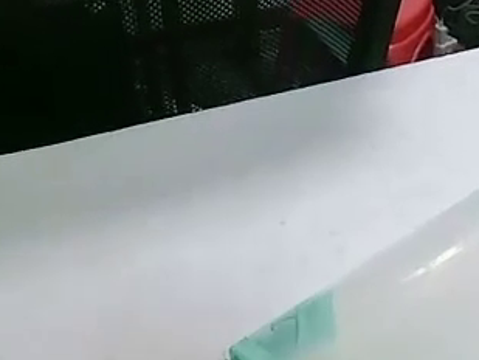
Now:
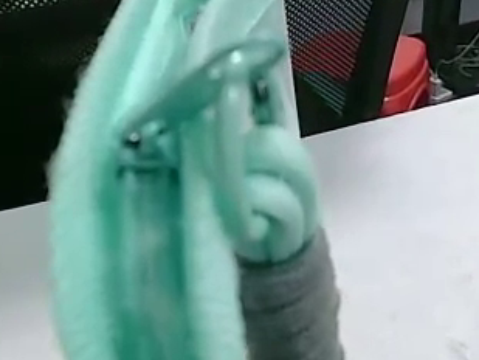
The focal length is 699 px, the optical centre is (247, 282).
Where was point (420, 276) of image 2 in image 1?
[420, 228]
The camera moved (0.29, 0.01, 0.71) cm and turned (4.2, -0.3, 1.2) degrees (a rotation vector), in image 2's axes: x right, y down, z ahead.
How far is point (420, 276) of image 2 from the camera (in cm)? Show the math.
In image 1: (420, 228)
Lens distortion: small
With the camera's turn undone = (420, 228) rotated by (-4.2, 0.3, -1.2) degrees = (423, 276)
Disparity in x = 423 - 420 = 3 px, too small to triangulate
Depth by eye ~ 37.5 cm
